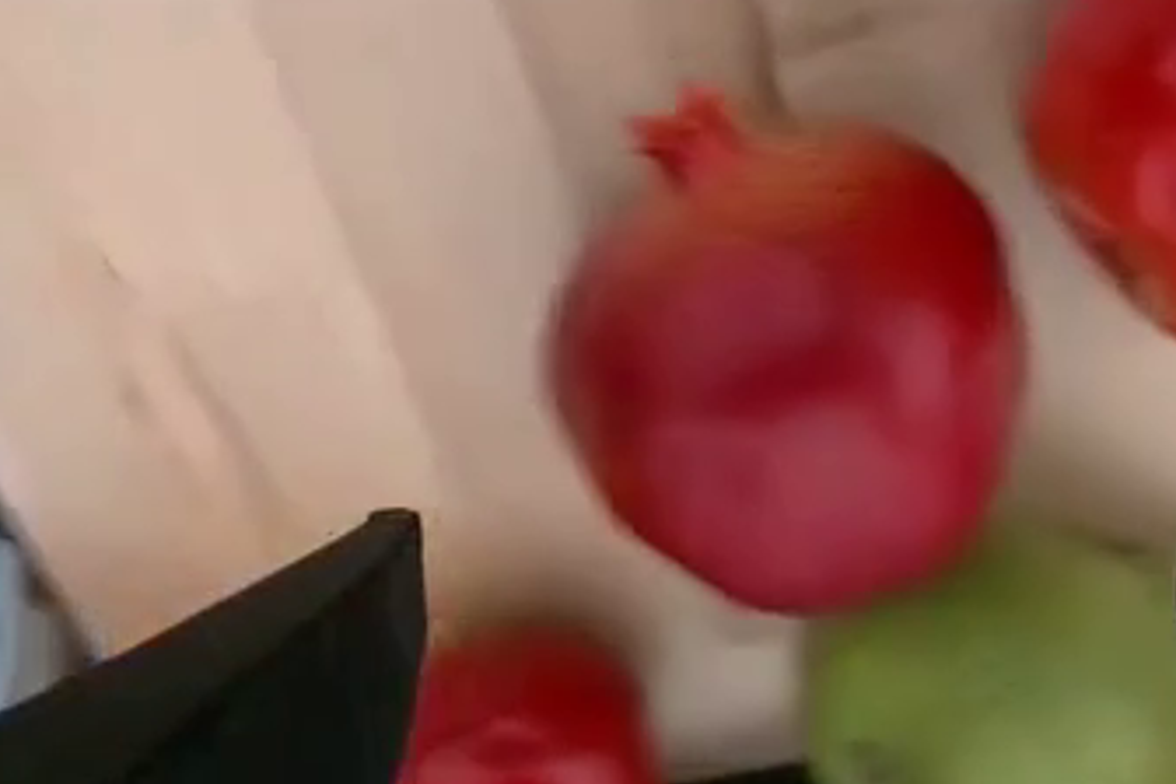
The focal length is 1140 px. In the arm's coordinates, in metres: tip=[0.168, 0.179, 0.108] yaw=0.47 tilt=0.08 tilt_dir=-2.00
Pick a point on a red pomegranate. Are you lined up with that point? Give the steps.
Red pomegranate: pixel (789, 362)
Going straight down, the gripper lands at: (819, 369)
Error right in the picture ≈ -0.003 m
Error up in the picture ≈ 0.000 m
Picture right, in the arm's axes = (cos(yaw), sin(yaw)) = (cos(0.47), sin(0.47)) = (0.892, 0.453)
Picture up, in the arm's axes = (-sin(yaw), cos(yaw)) = (-0.453, 0.892)
Move = error right × picture right + error up × picture up = -0.003 × (0.892, 0.453) + 0.000 × (-0.453, 0.892) = (-0.003, -0.001) m
Target = tip + move = (0.168, 0.179) + (-0.003, -0.001) = (0.165, 0.178) m
Length of the move = √((-0.003)² + (-0.001)²) = 0.003 m
Lined up (within 0.02 m)? 0.003 < 0.02, so yes
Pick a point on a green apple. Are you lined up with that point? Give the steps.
Green apple: pixel (1016, 733)
Going straight down, the gripper lands at: (819, 369)
Error right in the picture ≈ 0.035 m
Error up in the picture ≈ -0.070 m
Picture right, in the arm's axes = (cos(yaw), sin(yaw)) = (cos(0.47), sin(0.47)) = (0.892, 0.453)
Picture up, in the arm's axes = (-sin(yaw), cos(yaw)) = (-0.453, 0.892)
Move = error right × picture right + error up × picture up = 0.035 × (0.892, 0.453) + (-0.070) × (-0.453, 0.892) = (0.063, -0.047) m
Target = tip + move = (0.168, 0.179) + (0.063, -0.047) = (0.231, 0.132) m
Length of the move = √(0.063² + (-0.047)²) = 0.079 m
Lined up (within 0.02 m)? 0.079 ≥ 0.02, so no
